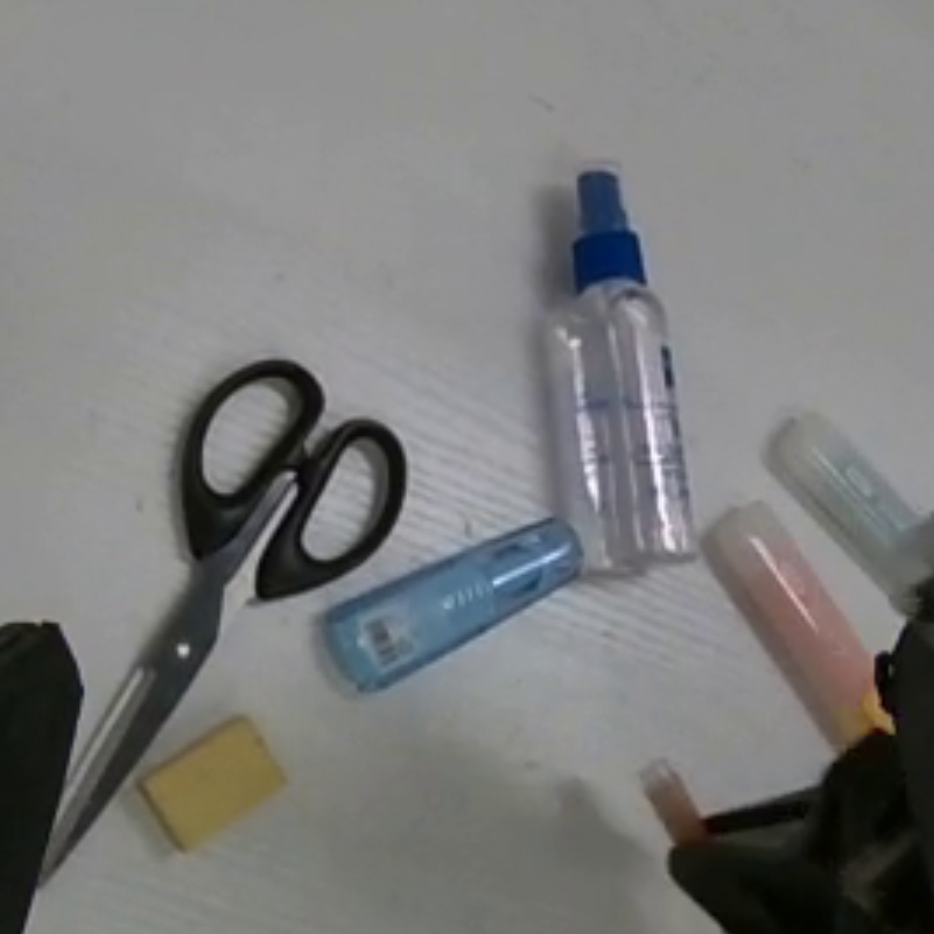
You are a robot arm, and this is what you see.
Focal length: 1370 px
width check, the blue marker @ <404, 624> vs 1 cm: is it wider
yes
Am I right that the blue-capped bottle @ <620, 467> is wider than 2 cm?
yes
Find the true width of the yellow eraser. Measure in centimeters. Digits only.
3.2
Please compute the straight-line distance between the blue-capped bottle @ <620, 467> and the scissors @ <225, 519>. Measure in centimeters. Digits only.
12.0
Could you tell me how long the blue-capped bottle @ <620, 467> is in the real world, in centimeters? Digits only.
12.5
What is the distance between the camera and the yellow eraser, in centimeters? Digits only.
35.8
